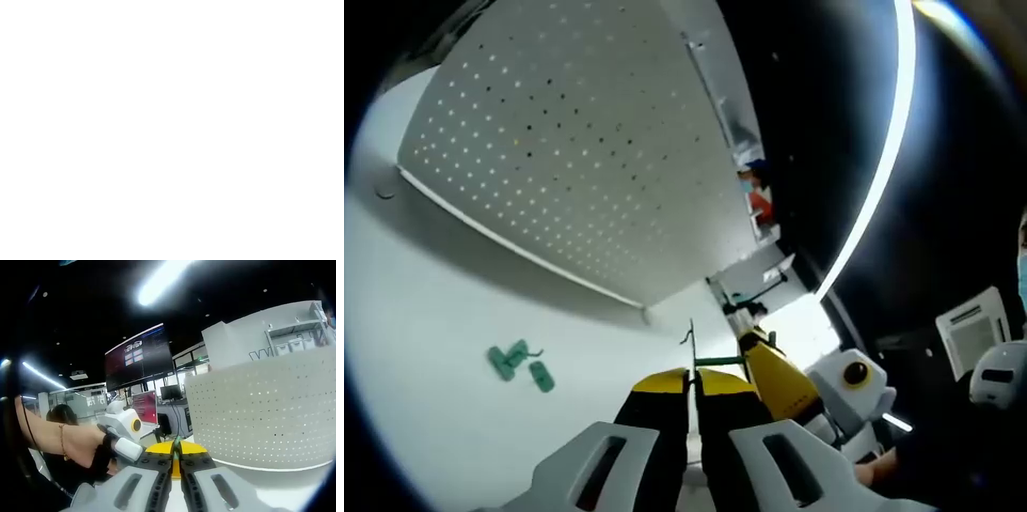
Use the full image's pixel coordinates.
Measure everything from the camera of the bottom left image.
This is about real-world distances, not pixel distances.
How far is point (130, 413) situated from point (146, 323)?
272.4 centimetres

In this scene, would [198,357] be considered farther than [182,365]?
No

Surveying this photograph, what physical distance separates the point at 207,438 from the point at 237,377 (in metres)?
0.269

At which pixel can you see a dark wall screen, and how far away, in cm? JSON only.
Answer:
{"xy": [138, 356], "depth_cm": 68.6}

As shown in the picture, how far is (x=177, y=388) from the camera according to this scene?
311.0 centimetres

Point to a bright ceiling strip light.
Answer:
(168,279)

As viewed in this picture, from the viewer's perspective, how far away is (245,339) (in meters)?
2.104

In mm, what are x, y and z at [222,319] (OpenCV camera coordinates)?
(1220, -1793, 2244)

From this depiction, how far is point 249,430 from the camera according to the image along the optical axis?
10.54 inches

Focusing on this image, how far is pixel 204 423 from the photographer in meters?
0.413

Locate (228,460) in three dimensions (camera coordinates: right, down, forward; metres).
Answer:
(0.212, 0.282, 0.333)

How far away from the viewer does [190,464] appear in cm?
6.2

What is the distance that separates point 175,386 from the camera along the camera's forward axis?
122.45 inches

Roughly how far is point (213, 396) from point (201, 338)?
11.515ft

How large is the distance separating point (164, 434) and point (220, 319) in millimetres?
3233

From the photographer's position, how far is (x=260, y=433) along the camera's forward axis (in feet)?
0.781

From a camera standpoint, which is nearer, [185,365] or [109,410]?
[109,410]

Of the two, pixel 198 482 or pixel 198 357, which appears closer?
pixel 198 482

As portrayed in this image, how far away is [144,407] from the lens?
0.798 meters
